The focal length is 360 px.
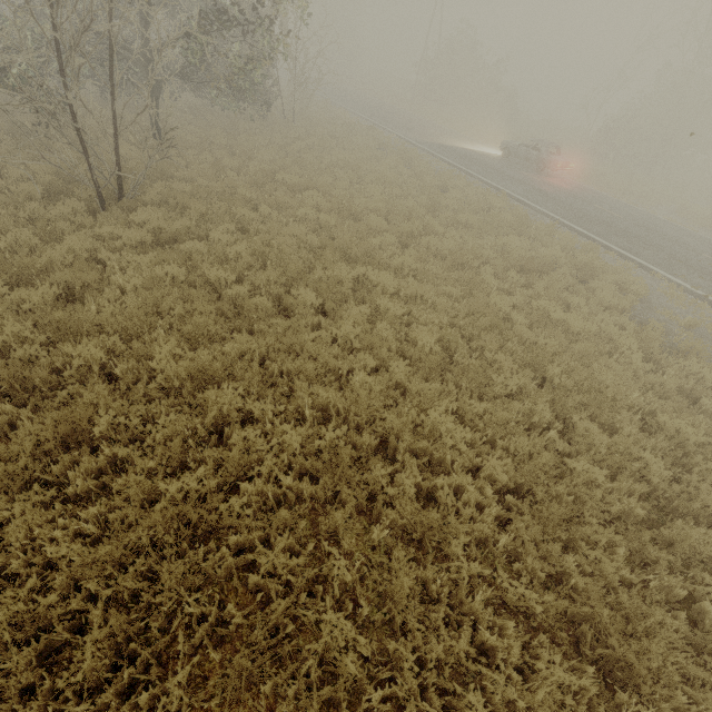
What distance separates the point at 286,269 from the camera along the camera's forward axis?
8266mm

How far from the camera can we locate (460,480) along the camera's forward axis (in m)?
4.71

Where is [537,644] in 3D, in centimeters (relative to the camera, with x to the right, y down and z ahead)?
(188, 299, 369)

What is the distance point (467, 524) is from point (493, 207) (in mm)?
13086

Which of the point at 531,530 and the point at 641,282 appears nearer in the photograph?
the point at 531,530

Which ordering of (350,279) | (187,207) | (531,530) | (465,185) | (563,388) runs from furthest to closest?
(465,185), (187,207), (350,279), (563,388), (531,530)

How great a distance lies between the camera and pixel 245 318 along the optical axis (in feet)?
21.8

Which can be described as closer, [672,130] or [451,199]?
[451,199]

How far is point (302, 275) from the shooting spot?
7688 millimetres

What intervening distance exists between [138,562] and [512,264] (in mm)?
10541

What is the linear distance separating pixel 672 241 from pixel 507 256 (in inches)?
357

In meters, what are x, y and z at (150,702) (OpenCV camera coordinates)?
(-1.71, 2.89, 2.97)

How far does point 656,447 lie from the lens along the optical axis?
5809mm

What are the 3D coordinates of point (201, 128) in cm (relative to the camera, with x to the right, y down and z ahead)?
(-725, -1070, 1675)

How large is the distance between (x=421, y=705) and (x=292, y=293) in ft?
20.7

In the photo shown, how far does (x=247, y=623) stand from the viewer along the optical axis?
3.40 metres

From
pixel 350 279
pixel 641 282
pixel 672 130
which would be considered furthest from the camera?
pixel 672 130

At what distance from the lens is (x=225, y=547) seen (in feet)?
12.0

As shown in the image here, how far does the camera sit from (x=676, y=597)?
4203 millimetres

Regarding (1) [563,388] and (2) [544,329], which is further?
(2) [544,329]

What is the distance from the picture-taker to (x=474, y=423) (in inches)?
219

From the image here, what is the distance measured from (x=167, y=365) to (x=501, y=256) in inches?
391
